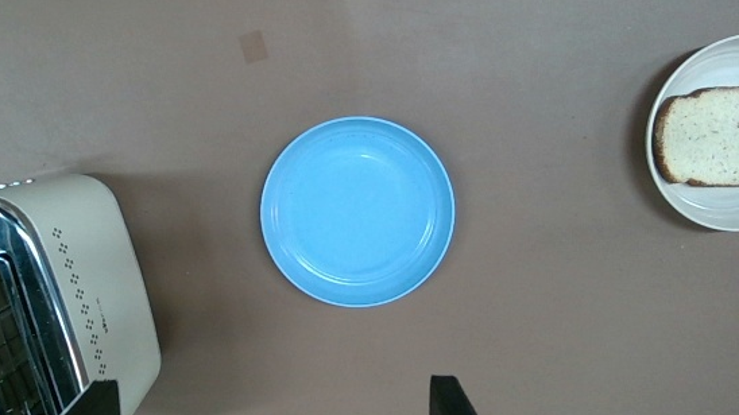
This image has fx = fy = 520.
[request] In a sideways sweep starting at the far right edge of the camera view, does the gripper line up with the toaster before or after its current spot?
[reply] after
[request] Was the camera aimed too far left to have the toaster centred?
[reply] no
